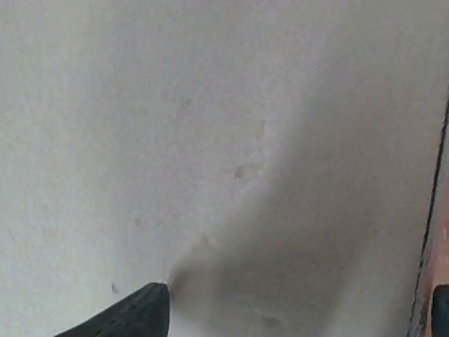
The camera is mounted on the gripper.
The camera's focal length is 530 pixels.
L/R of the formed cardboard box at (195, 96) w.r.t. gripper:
left
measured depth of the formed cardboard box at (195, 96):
135 mm
